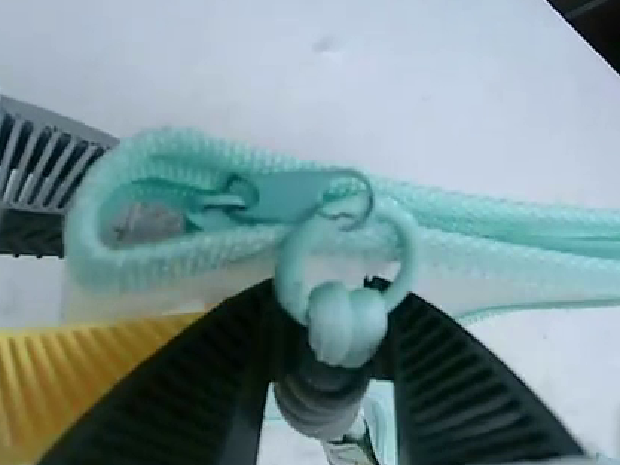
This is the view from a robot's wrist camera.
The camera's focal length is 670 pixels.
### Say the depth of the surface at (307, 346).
12.5 centimetres

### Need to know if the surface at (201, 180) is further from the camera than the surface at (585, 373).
no

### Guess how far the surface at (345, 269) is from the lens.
13.3 centimetres

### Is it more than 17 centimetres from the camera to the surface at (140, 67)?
yes

